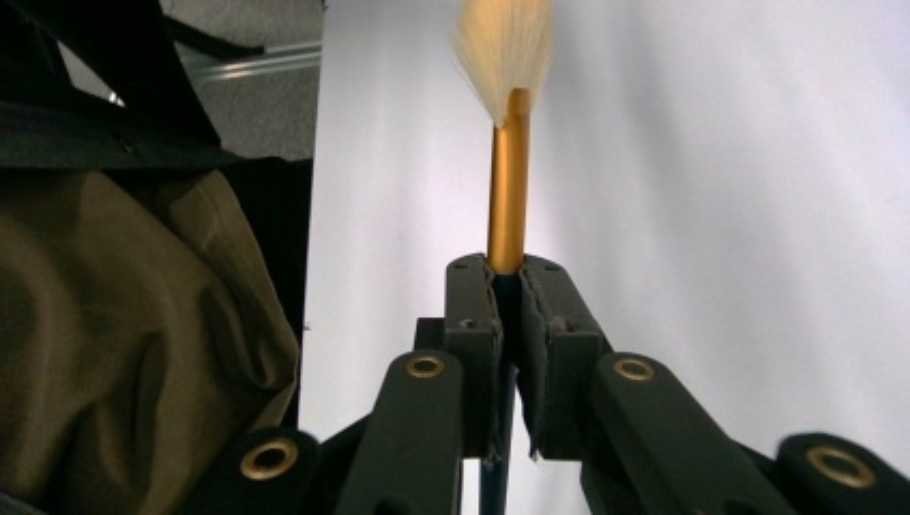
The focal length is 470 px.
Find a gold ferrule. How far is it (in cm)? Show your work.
Pixel: (509, 134)
Edges: (504, 273), (514, 91)
Apparent size = sqrt((514 - 504)**2 + (273 - 91)**2) = 182 px
Actual size ~ 3.5 cm
Depth = focal length * actual size / apparent size = 470 * 3.5 / 182 = 9.0 cm
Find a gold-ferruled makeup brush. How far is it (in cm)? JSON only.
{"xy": [503, 26], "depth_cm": 8.5}
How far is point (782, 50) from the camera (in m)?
0.228
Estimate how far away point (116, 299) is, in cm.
26.7
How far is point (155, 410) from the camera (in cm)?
26.1
